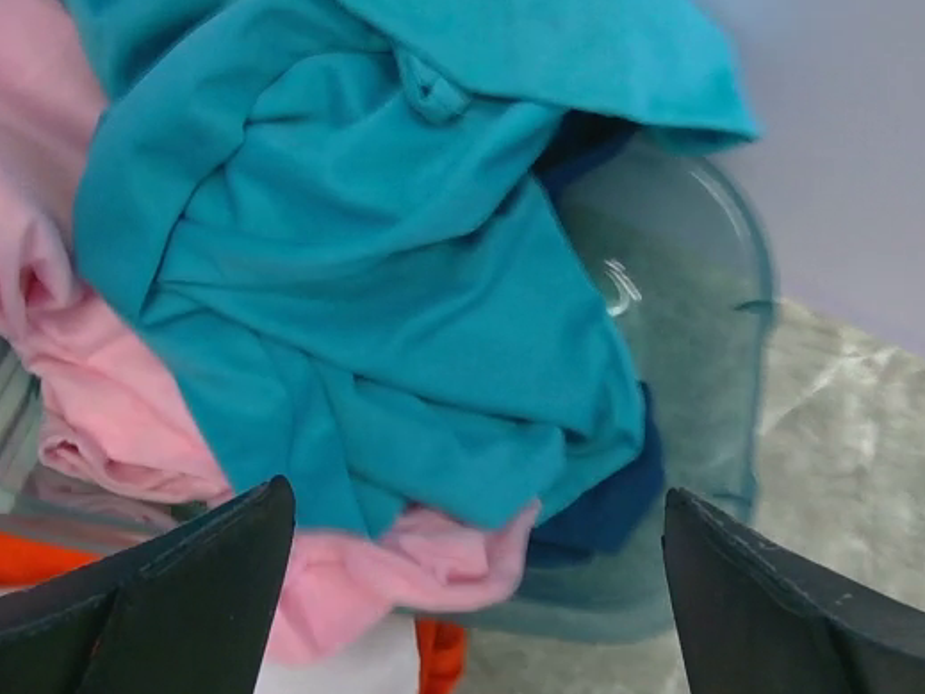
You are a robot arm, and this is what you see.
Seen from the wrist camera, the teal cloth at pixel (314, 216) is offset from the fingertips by 6.9 centimetres to the left.
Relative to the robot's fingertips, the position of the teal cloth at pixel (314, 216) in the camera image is higher.
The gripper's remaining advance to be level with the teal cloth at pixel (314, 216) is 14.9 centimetres.
